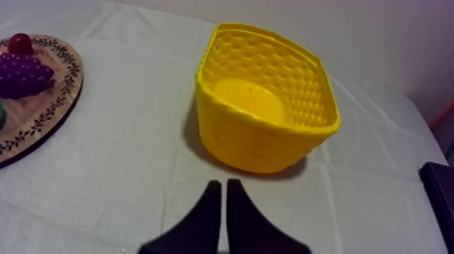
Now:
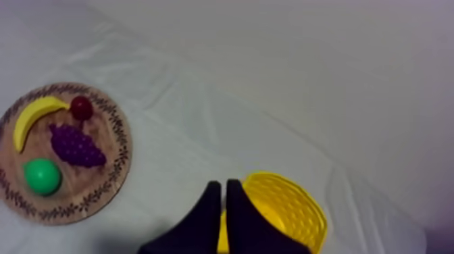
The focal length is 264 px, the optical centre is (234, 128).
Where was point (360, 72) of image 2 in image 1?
out of view
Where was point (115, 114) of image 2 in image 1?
[57, 45]
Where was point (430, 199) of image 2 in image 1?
[398, 59]
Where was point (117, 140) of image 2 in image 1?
[64, 61]
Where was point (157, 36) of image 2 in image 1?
out of view
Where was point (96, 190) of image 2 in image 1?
[48, 109]
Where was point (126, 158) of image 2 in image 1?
[78, 71]
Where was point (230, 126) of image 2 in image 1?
[177, 34]
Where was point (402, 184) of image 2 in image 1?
[365, 50]
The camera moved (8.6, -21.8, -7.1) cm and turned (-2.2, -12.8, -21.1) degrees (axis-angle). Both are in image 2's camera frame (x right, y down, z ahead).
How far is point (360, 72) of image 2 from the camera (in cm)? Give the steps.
In image 1: out of view, so can't triangulate
Estimated depth: about 48.0 cm
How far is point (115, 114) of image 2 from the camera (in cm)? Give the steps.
In image 1: (57, 45)
Lens distortion: too large to triangulate
Estimated depth: about 48.0 cm
